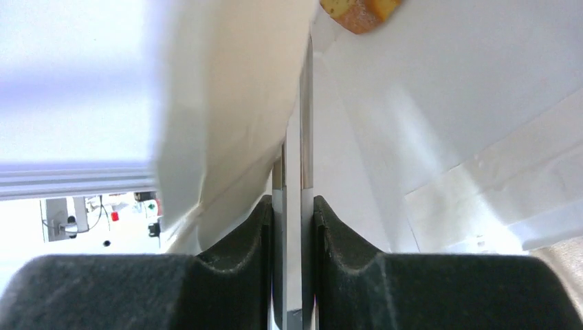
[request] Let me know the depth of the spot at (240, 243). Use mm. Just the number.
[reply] 86
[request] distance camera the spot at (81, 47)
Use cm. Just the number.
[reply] 38.3
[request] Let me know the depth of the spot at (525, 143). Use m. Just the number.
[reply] 0.157
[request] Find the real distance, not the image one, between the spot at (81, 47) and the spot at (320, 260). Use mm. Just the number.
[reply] 462
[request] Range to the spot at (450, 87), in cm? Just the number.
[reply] 19.0
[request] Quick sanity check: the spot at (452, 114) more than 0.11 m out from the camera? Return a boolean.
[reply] true
